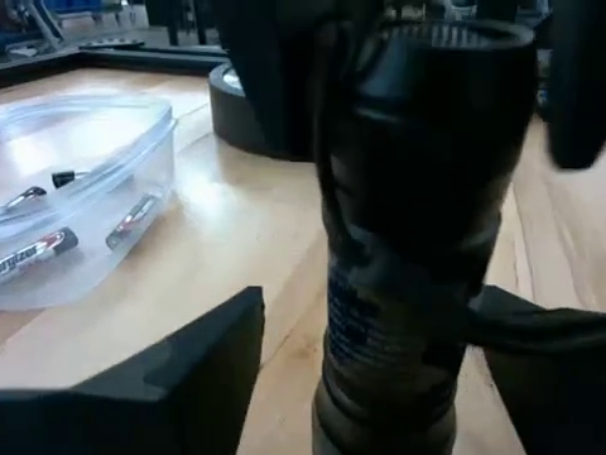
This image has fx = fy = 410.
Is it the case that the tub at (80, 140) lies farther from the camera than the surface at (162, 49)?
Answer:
no
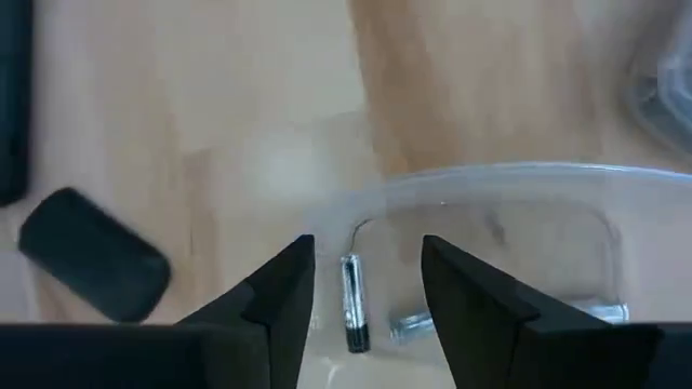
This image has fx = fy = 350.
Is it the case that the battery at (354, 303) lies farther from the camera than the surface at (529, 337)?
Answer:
yes
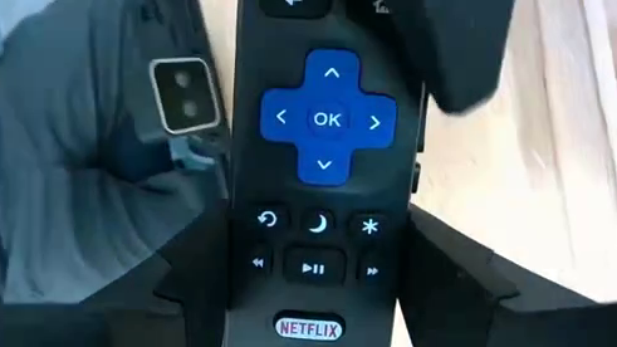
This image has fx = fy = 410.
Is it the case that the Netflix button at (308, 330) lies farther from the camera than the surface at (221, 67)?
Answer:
no
